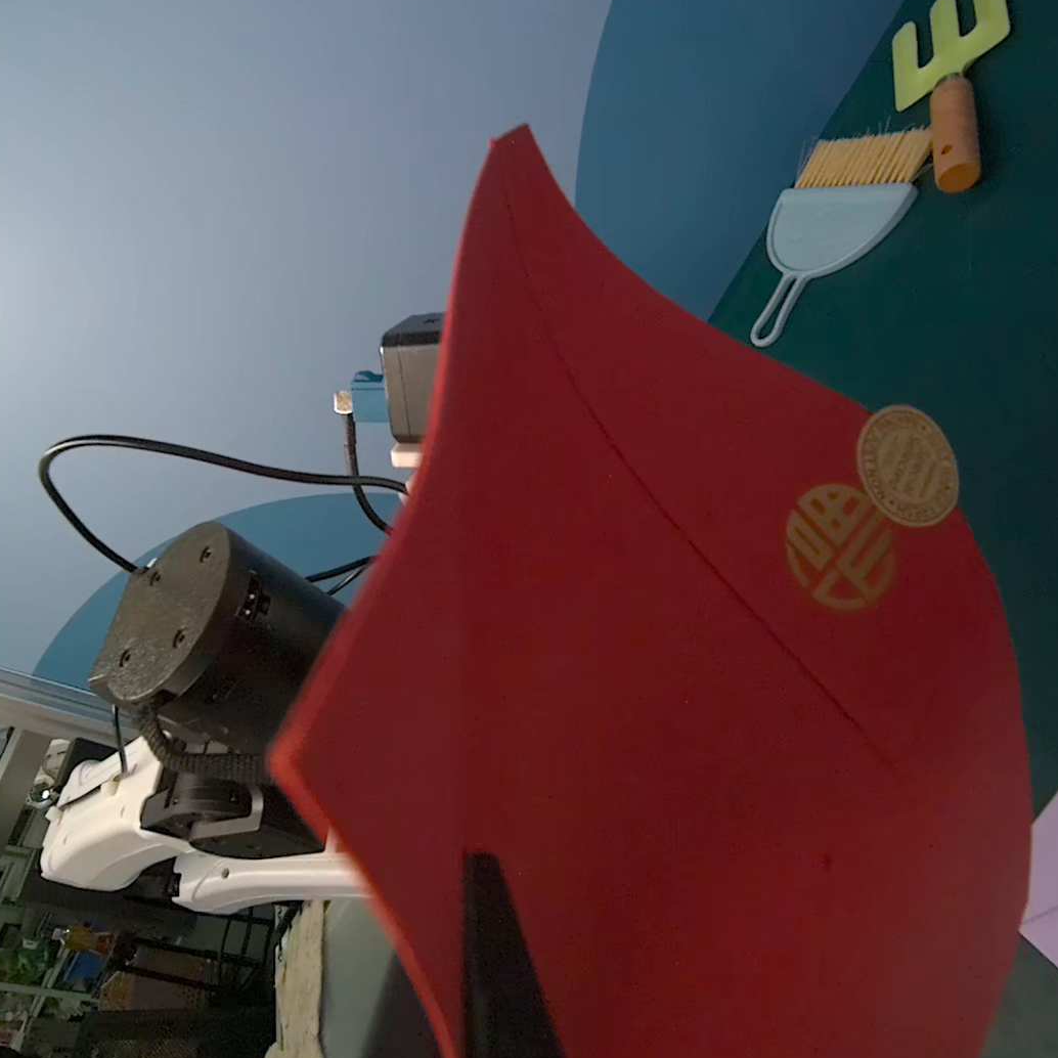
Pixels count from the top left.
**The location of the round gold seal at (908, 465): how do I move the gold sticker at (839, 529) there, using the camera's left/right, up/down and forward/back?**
right by 21 mm; up by 12 mm; forward by 11 mm

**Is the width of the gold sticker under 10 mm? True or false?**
false

